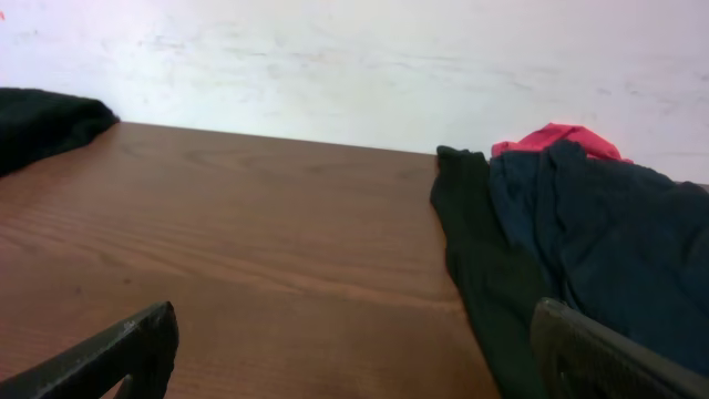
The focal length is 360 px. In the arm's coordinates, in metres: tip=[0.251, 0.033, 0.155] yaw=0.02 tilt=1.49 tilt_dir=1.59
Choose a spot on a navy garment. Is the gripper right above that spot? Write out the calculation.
Navy garment: at (598, 244)
Where the gripper would land: below the image
Error right in the image ≈ 0.219 m
Error up in the image ≈ 0.190 m
Image right, in the arm's axes = (cos(yaw), sin(yaw)) = (cos(0.02), sin(0.02)) = (1.000, 0.020)
Image up, in the arm's axes = (-sin(yaw), cos(yaw)) = (-0.020, 1.000)
Move = error right × image right + error up × image up = 0.219 × (1.000, 0.020) + 0.190 × (-0.020, 1.000) = (0.215, 0.194) m
Target = tip + move = (0.251, 0.033) + (0.215, 0.194) = (0.466, 0.227) m
Length of the move = √(0.215² + 0.194²) = 0.290 m
Lined up (within 0.02 m)? 0.290 ≥ 0.02, so no
